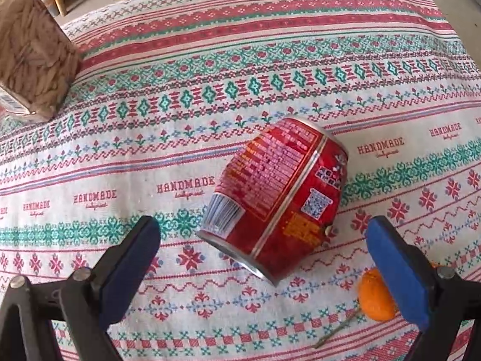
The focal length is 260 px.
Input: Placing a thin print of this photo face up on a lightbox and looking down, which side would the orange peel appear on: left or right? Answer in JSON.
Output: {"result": "right"}
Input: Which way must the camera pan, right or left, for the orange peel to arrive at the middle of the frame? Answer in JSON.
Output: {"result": "right"}
